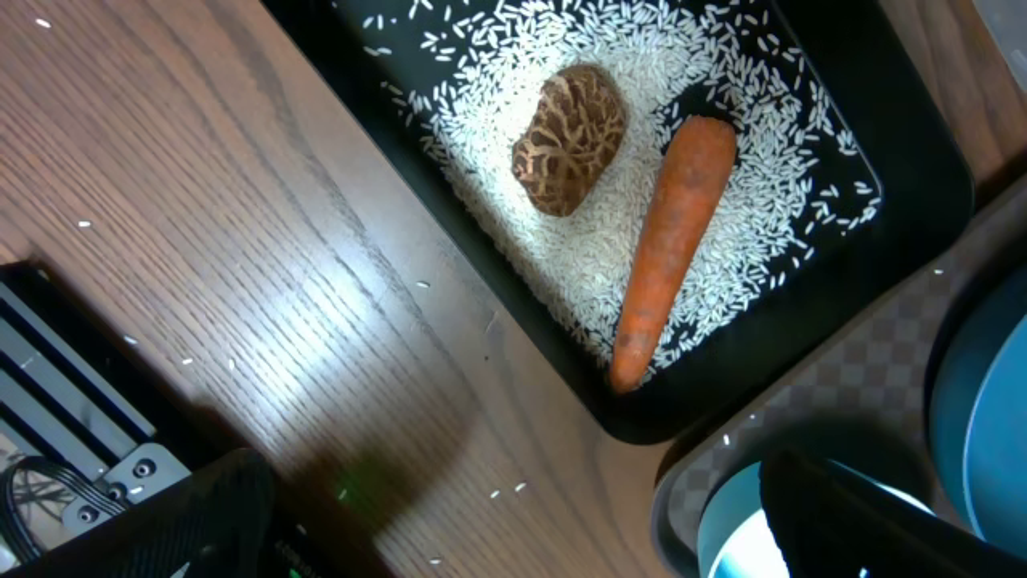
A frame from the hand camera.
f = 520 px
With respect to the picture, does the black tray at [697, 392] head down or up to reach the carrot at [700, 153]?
up
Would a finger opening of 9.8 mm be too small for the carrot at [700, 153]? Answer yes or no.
yes
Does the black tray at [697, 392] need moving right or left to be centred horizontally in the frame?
left
